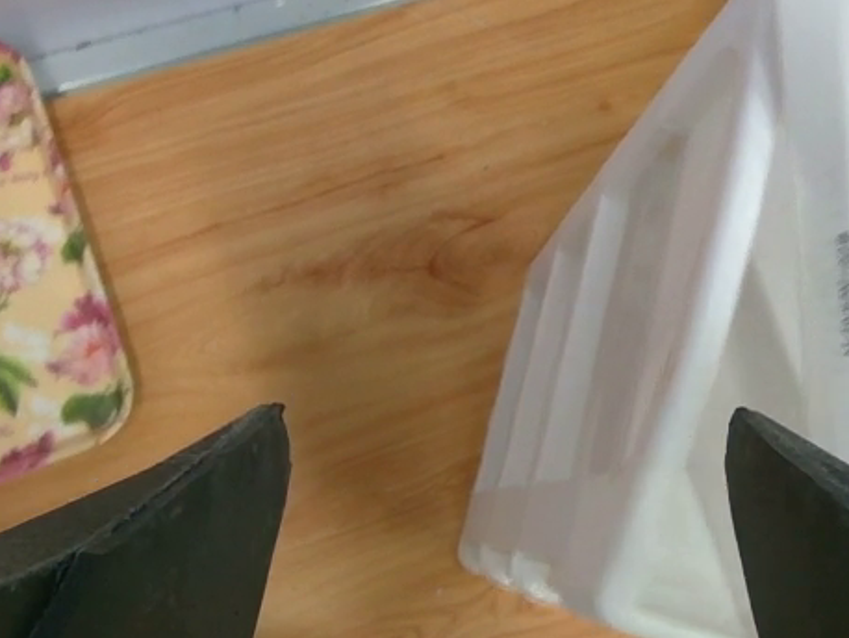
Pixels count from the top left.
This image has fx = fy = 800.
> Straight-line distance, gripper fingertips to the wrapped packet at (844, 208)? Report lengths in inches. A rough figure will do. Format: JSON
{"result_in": 3}
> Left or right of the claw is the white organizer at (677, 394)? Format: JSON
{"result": "right"}
